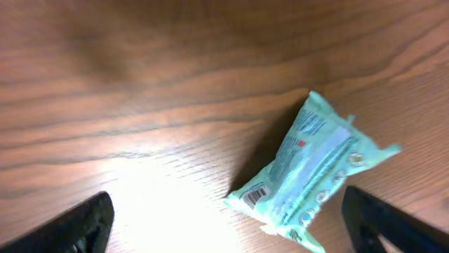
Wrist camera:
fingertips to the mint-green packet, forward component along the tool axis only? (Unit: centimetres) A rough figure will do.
About 6 cm

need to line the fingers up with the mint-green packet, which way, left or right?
Right

